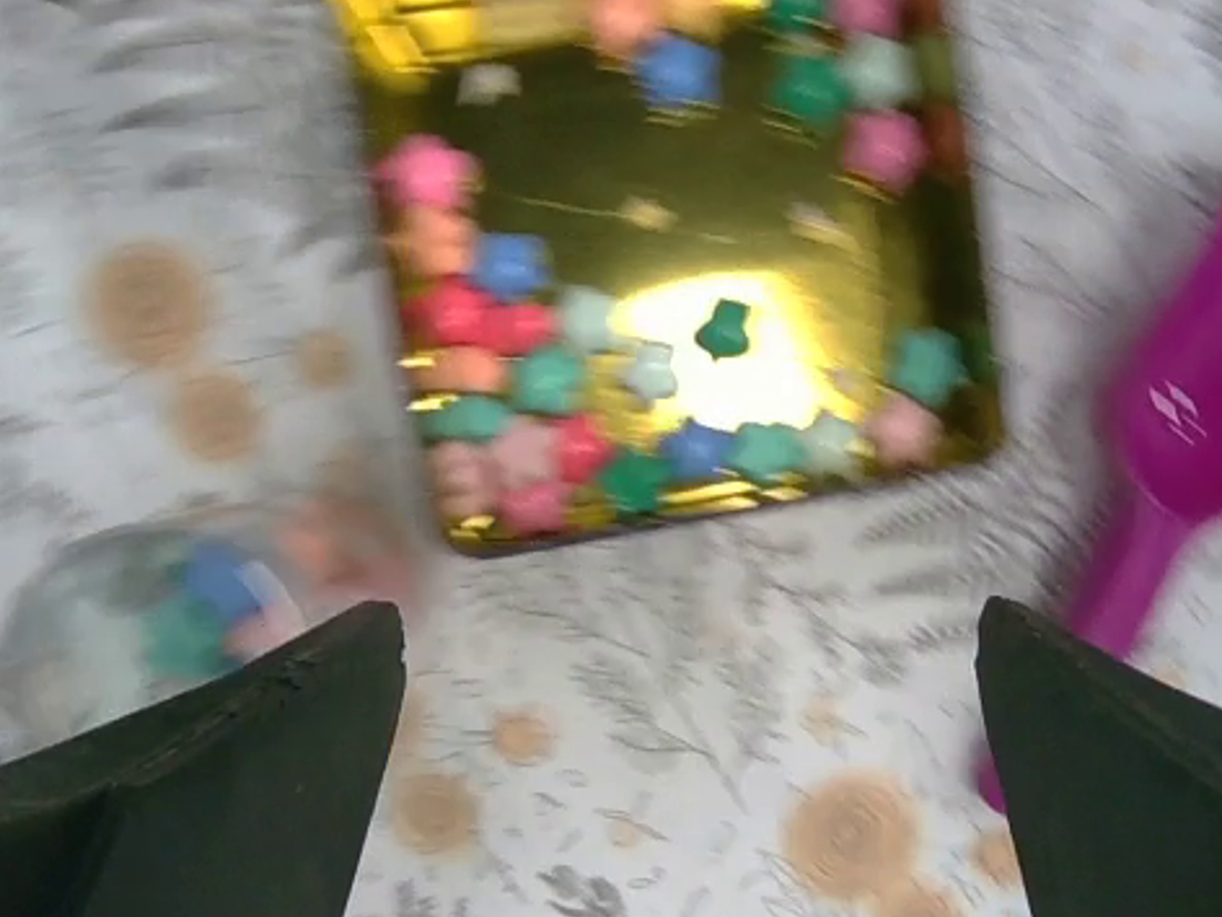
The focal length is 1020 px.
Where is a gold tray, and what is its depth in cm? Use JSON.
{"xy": [431, 3], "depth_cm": 30.3}
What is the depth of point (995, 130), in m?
0.339
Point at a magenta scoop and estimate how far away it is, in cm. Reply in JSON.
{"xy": [1207, 392], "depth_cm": 31.8}
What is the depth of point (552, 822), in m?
0.342
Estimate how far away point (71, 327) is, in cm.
32.0
